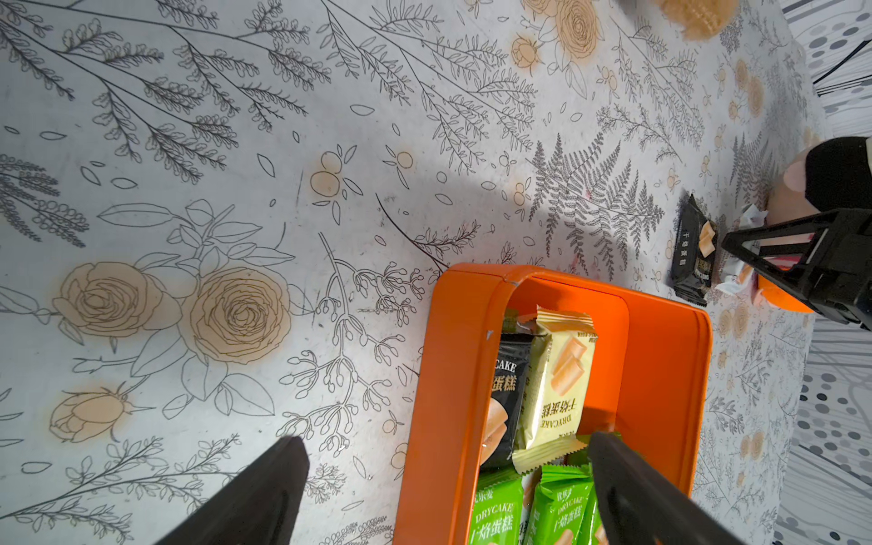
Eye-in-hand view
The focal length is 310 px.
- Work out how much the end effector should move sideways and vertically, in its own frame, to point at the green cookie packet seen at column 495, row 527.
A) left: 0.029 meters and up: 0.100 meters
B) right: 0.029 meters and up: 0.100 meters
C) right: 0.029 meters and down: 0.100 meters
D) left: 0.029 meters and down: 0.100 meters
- C
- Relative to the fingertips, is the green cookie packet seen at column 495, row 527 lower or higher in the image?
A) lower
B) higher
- A
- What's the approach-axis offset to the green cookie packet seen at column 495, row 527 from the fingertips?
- 0.027 meters
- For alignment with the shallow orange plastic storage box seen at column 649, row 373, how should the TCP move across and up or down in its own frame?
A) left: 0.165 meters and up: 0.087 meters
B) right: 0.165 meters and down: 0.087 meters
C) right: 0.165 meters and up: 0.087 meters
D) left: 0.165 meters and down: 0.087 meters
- B
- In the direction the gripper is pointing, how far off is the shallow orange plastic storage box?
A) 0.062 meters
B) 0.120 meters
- B
